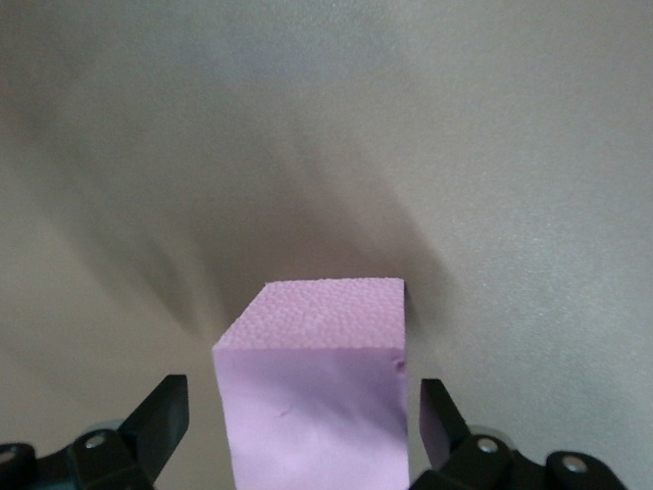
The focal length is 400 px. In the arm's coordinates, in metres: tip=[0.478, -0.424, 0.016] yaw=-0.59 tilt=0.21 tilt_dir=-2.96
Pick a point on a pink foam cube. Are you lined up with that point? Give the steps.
Pink foam cube: pixel (316, 409)
Spot straight below the gripper: (304, 398)
Gap right in the picture ≈ 0.012 m
Gap up in the picture ≈ 0.021 m, ignoring height (the point only appears below the landing spot because of the viewpoint)
Picture right, in the arm's axes = (cos(yaw), sin(yaw)) = (cos(-0.59), sin(-0.59)) = (0.831, -0.556)
Picture up, in the arm's axes = (-sin(yaw), cos(yaw)) = (0.556, 0.831)
Move = gap right · picture right + gap up · picture up = 0.012 · (0.831, -0.556) + 0.021 · (0.556, 0.831) = (0.022, 0.011) m
Target = tip + move = (0.478, -0.424) + (0.022, 0.011) = (0.500, -0.413) m
Distance to move = √(0.022² + 0.011²) = 0.025 m
Lined up (within 0.02 m)? 0.025 ≥ 0.02, so no
